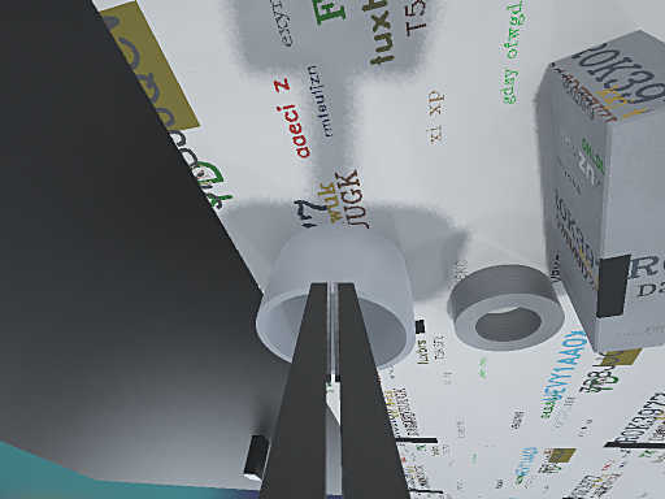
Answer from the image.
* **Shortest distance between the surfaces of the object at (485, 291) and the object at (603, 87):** 0.5 centimeters
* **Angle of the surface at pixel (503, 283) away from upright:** 0°
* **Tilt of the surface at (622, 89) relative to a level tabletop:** 90°
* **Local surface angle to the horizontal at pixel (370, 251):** 86°
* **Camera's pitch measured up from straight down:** 45°
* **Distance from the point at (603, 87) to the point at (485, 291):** 10.4 centimeters
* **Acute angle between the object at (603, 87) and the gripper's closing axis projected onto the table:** 66°
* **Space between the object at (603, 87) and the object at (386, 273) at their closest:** 6.8 centimeters
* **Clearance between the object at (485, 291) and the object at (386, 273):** 2.6 centimeters
